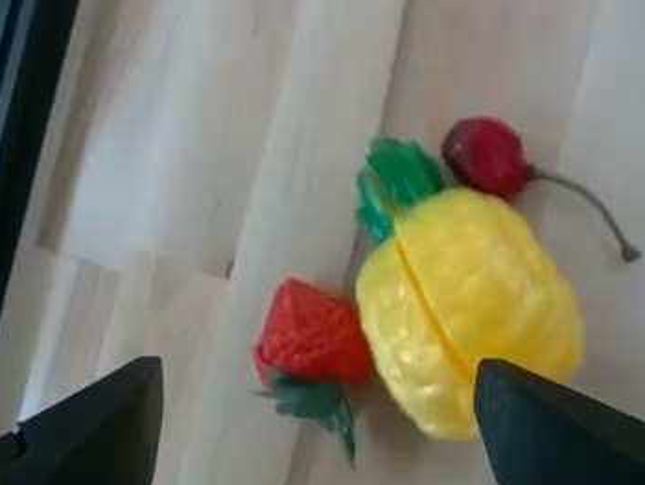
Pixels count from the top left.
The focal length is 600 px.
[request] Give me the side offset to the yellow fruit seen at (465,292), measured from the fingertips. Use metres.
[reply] 0.032 metres right
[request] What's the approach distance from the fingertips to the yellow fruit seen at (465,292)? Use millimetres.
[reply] 22 millimetres
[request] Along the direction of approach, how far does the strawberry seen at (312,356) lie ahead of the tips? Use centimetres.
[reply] 4.4 centimetres
